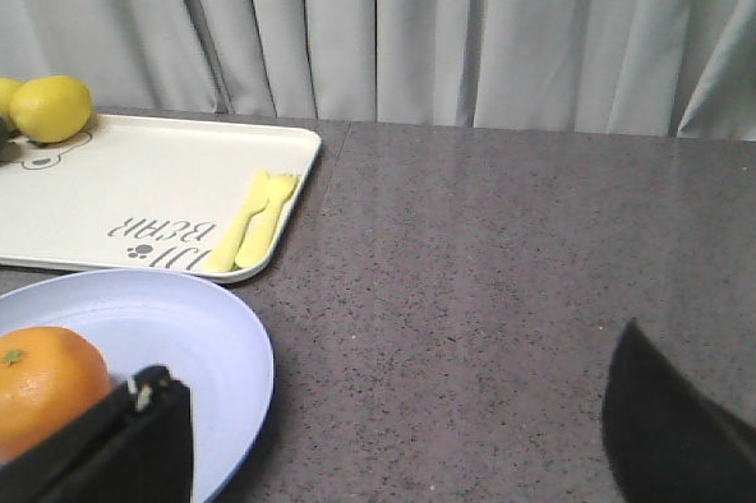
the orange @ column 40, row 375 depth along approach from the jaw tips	7.1 inches.
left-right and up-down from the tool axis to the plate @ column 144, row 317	Left: 6.6 inches / down: 5.4 inches.
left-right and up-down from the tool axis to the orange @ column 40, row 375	Left: 7.0 inches / down: 4.4 inches.
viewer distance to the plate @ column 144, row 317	17.1 inches.
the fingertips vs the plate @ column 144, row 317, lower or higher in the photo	Lower.
